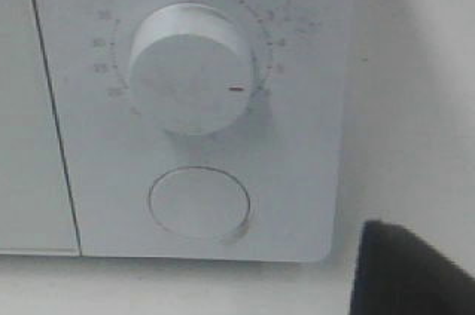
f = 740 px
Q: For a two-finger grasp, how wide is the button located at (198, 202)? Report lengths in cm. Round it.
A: 4 centimeters
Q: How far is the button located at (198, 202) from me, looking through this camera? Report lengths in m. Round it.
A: 0.27 meters
